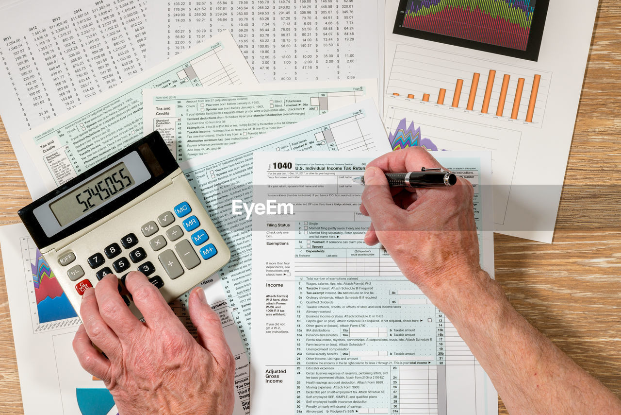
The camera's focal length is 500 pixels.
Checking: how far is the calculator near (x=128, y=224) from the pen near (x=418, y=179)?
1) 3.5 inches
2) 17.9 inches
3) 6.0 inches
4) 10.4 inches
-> 4)
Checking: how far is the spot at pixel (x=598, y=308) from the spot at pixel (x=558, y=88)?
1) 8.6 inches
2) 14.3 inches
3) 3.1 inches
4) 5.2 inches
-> 1)
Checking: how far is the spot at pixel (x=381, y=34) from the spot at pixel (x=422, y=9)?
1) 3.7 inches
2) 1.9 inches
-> 2)
